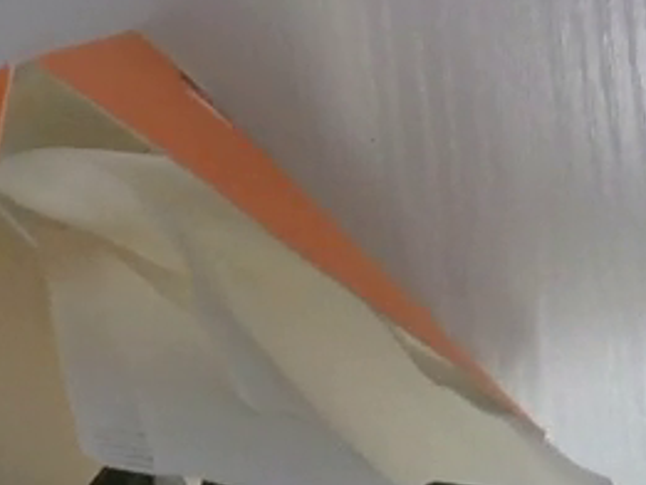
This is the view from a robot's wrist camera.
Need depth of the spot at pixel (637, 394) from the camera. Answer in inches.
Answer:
Its depth is about 9.9 in.
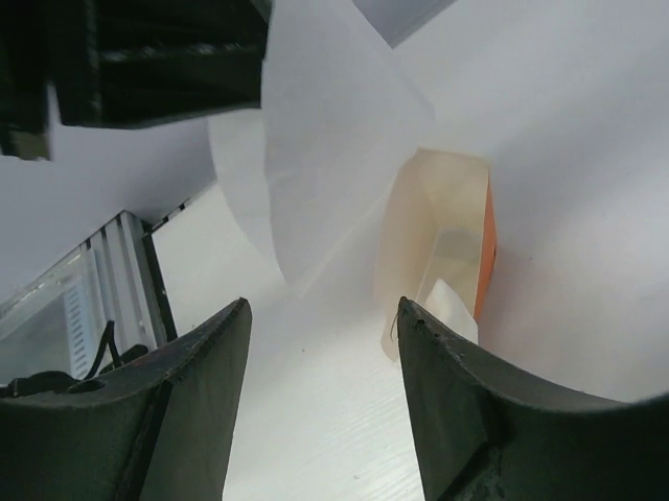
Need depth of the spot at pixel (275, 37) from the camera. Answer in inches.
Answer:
Its depth is about 4.8 in.
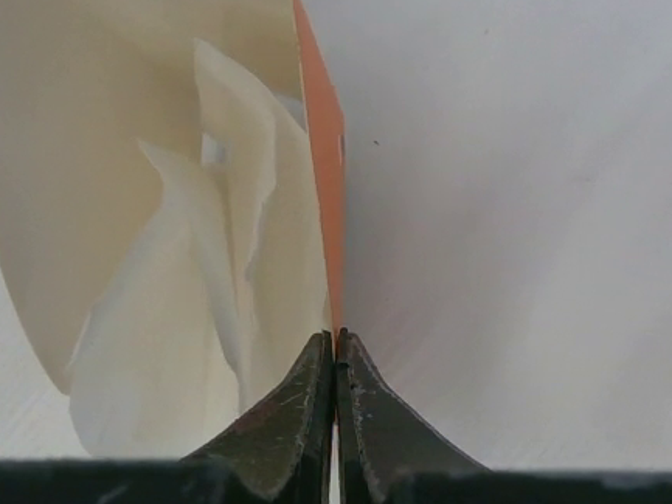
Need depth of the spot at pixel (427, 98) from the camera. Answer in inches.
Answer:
Its depth is about 9.4 in.
